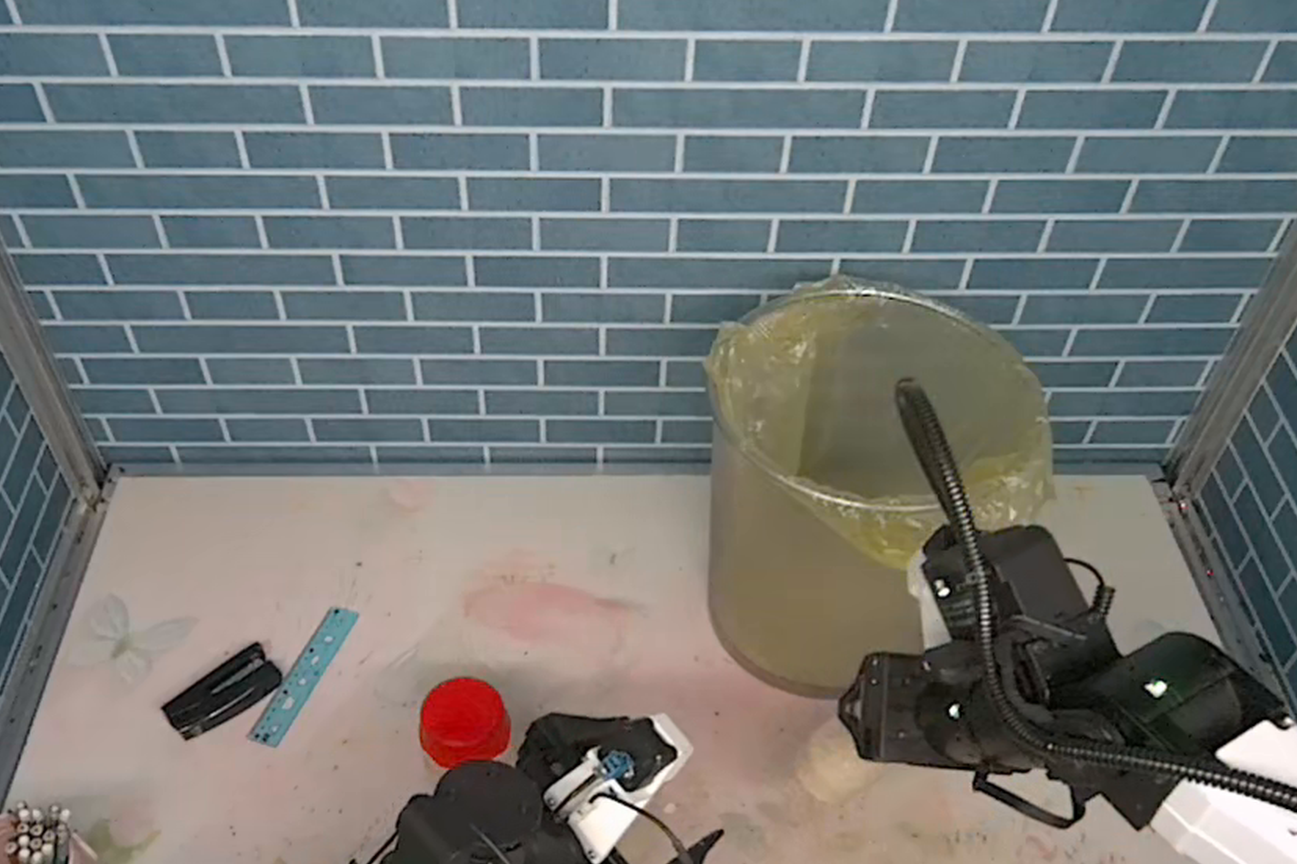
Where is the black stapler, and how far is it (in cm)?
(240, 681), 103.0 cm
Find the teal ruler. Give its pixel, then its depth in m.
(311, 668), 1.074 m
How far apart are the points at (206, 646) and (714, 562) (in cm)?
48.3
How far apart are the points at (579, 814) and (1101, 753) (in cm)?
27.9
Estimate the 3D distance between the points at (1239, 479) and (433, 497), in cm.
83.8
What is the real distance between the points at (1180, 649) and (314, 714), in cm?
72.9
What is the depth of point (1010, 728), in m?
0.553
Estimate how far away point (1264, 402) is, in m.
1.152
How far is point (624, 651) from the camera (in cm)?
109.4
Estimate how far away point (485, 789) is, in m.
0.605
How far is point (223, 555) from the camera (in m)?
1.158
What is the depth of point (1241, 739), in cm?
50.3
